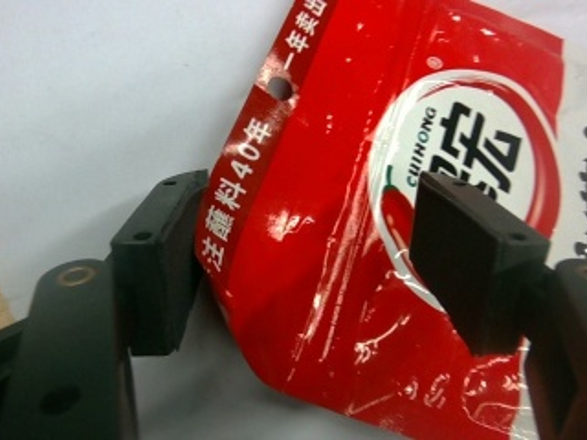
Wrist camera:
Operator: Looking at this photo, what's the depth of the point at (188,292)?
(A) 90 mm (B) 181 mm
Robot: A
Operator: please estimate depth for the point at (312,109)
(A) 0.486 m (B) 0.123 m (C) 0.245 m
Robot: B
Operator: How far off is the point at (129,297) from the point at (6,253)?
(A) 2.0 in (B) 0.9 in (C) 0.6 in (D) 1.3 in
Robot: A
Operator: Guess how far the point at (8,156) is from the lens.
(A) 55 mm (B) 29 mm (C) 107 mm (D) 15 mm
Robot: C
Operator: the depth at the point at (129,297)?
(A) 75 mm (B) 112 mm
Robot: A
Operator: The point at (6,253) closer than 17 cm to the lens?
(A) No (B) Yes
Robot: B
